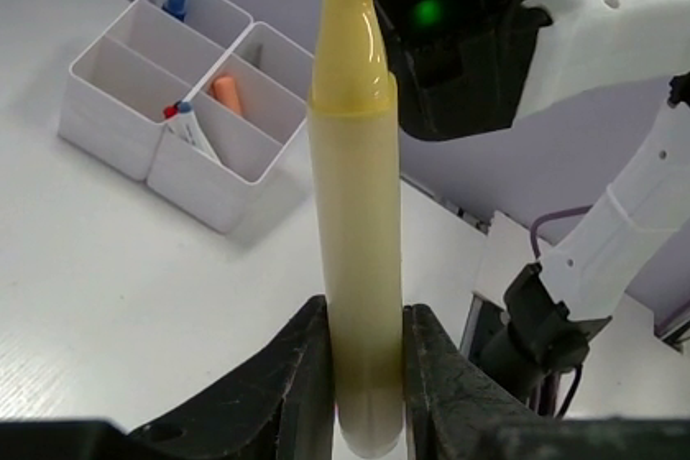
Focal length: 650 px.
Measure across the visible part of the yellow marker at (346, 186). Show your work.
Physical size ≈ 1.4 cm
Endpoints: (316, 188), (398, 185)
Size in pixels = √((398 - 316)² + (188 - 185)²) = 82 px
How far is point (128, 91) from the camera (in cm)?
59.6
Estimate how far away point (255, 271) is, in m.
0.59
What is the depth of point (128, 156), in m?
0.58
